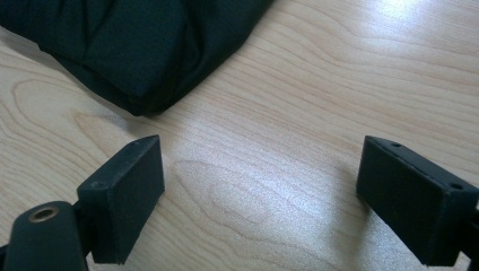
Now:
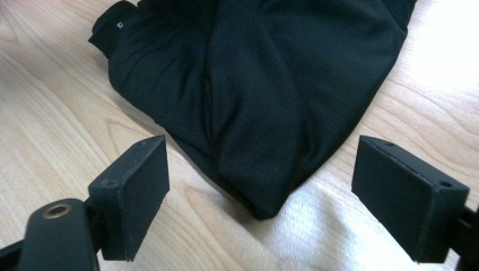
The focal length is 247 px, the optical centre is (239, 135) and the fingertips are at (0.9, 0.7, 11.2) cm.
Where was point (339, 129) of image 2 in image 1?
[228, 38]
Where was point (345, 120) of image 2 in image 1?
[235, 29]
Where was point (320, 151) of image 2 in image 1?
[204, 56]
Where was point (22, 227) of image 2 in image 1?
out of view
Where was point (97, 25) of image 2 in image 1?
out of view
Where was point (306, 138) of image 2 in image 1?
[190, 42]
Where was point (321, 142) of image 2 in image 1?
[206, 48]
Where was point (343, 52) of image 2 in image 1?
out of view
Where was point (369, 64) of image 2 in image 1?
out of view
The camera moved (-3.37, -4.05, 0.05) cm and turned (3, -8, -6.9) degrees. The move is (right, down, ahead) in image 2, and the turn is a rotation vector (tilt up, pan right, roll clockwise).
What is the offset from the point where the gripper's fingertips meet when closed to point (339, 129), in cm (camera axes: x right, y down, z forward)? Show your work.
In image 1: (228, 38)
Lens distortion: small
Without the rotation = (228, 38) rotated by (-3, 8, 6.9) degrees = (273, 53)
Parallax in y = 53 - 129 = -76 px
Pixels from centre = 53 - 135 = -82 px
Depth = (focal length * move down - pixels from centre * move ahead) / parallax = (247 * (-4.05) - (-82) * 0.05) / (-76) = (-1000.35 - (-4.1)) / (-76) = -996.25 / (-76) = 13.1 cm
Right of the camera = (x - centre x) * depth / focal length = (339 - 239) * 13.1 / 247 = 5.3 cm
Down from the camera = (y - centre y) * depth / focal length = (129 - 135) * 13.1 / 247 = -0.3 cm
From the fingertips = (right, down, depth) - fingertips = (5.3, -0.3, 13.1) - (0.9, 0.7, 11.2) = (4.4, -1.0, 1.9) cm
Between the fingers? no
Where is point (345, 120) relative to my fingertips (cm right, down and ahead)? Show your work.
In image 1: (235, 29)
Lens distortion: small
Without the rotation = (235, 29) rotated by (-3, 8, 6.9) degrees = (281, 45)
Parallax in y = 45 - 120 = -75 px
Pixels from centre = 45 - 135 = -90 px
Depth = (focal length * move down - pixels from centre * move ahead) / parallax = (247 * (-4.05) - (-90) * 0.05) / (-75) = (-1000.35 - (-4.5)) / (-75) = -995.85 / (-75) = 13.3 cm
Right of the camera = (x - centre x) * depth / focal length = (345 - 239) * 13.3 / 247 = 5.7 cm
Down from the camera = (y - centre y) * depth / focal length = (120 - 135) * 13.3 / 247 = -0.8 cm
From the fingertips = (right, down, depth) - fingertips = (5.7, -0.8, 13.3) - (0.9, 0.7, 11.2) = (4.8, -1.5, 2.1) cm
Between the fingers? no
